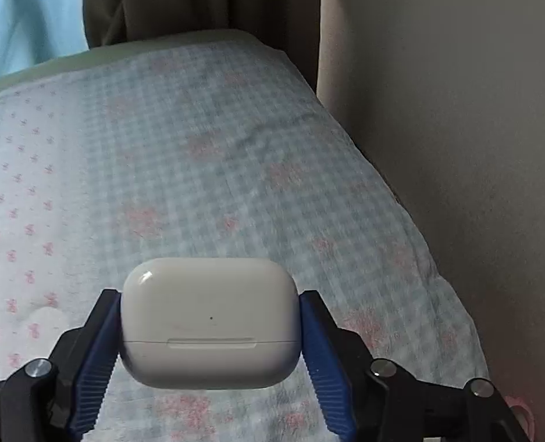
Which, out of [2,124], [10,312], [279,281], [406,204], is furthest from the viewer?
[406,204]

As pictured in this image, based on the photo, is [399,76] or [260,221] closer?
[260,221]

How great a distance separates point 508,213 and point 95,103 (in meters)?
0.555

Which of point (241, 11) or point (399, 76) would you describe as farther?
point (241, 11)

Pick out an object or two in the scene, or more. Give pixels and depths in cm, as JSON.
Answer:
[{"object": "beige wall", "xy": [498, 101], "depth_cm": 33.7}, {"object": "white earbud case", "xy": [209, 322], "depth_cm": 9.5}]

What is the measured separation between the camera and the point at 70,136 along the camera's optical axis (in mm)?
390

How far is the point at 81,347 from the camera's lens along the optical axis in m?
0.075

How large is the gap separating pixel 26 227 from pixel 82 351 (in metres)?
0.316

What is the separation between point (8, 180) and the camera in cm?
34.1

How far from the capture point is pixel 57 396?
0.200 ft

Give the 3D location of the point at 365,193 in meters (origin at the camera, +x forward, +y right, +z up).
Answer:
(0.381, 0.102, 0.029)

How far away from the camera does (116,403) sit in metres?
0.234

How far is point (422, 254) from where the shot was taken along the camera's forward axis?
0.343m

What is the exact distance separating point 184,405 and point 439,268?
0.427 m

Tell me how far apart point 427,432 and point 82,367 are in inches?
3.27

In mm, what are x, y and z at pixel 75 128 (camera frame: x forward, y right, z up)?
(398, -250, 120)

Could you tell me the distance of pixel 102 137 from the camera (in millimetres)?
392

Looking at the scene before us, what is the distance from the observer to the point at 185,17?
1.881ft
